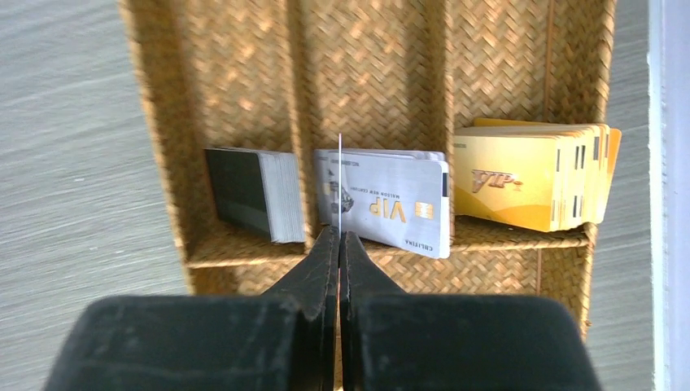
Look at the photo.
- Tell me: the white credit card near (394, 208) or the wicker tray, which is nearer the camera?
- the white credit card
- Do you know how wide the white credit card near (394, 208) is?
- 2.2 inches
